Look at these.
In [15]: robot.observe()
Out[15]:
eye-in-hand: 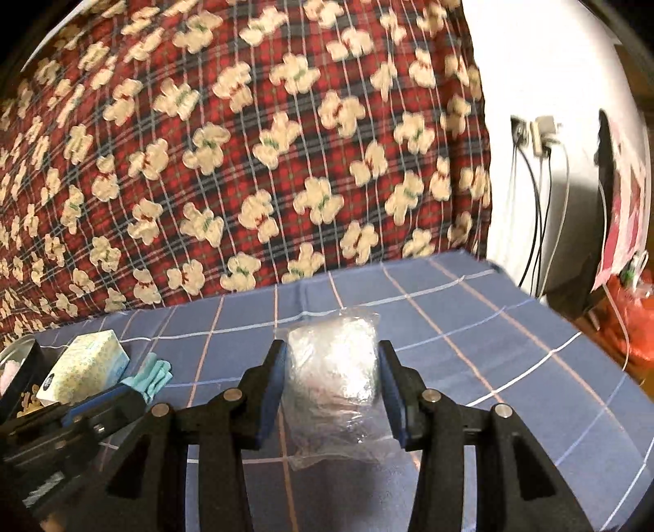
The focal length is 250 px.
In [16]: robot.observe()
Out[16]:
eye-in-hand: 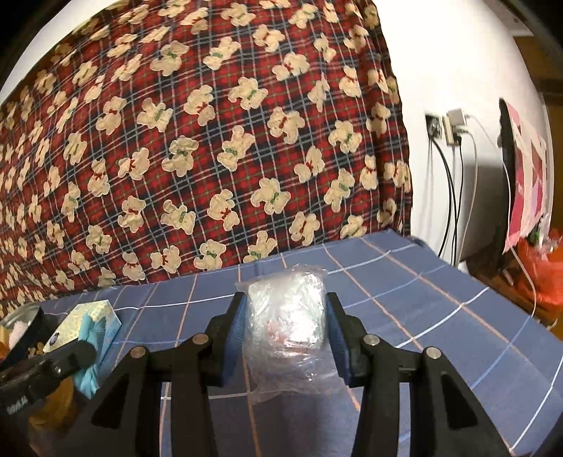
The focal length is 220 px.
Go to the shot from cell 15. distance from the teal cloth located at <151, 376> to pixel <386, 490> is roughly 25 centimeters
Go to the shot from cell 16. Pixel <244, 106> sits 34 centimeters from the camera.
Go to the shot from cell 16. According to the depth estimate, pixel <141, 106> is 28 centimeters from the camera.
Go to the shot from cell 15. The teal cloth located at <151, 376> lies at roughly 21 centimeters from the camera.
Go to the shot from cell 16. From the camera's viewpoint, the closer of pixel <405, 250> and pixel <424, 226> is pixel <405, 250>.
